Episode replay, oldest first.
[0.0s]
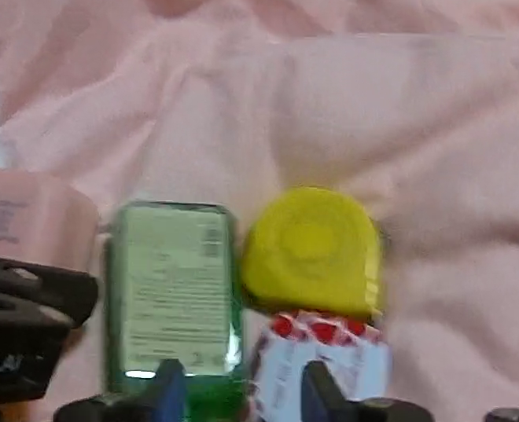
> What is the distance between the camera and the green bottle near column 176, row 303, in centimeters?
19.1cm
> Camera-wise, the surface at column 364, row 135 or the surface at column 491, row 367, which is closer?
The surface at column 491, row 367
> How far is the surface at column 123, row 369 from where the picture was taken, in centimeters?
17.7cm
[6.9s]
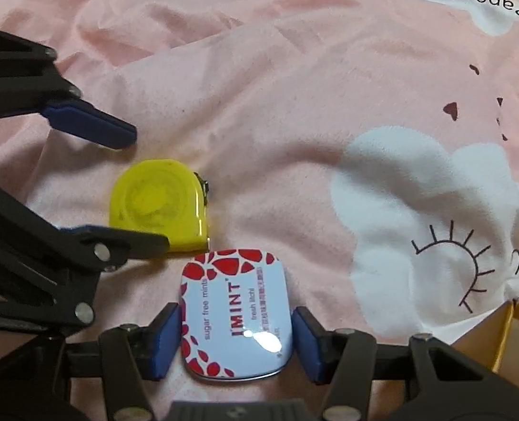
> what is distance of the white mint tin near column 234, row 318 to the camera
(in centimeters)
12.6cm
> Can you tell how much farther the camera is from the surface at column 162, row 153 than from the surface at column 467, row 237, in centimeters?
3.0cm
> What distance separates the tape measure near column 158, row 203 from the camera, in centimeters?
18.2cm
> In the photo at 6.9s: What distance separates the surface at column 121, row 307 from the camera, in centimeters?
16.0cm
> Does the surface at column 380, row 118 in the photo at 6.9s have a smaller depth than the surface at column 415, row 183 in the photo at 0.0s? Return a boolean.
True
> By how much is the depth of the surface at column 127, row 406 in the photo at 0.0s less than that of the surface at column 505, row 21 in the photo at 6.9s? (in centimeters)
19.0cm
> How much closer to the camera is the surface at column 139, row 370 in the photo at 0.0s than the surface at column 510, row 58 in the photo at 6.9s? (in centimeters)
10.1cm
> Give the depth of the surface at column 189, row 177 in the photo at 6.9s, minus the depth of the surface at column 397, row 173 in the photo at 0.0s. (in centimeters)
-6.2cm
